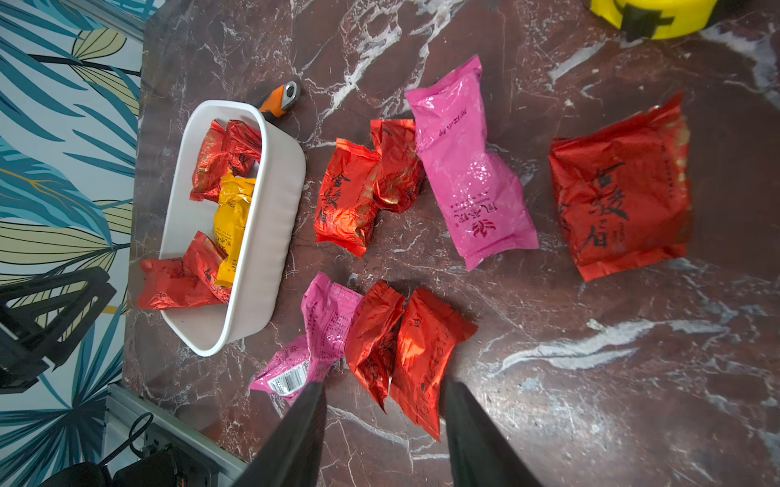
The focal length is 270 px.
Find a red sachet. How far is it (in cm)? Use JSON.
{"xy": [621, 186], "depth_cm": 14.8}
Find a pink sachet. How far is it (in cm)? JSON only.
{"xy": [477, 188], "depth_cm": 17.6}
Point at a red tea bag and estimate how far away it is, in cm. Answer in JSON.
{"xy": [372, 337], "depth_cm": 20.4}
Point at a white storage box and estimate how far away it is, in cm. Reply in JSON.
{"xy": [207, 327], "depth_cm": 32.5}
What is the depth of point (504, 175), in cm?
17.1
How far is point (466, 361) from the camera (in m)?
0.213
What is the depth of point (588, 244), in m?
0.160
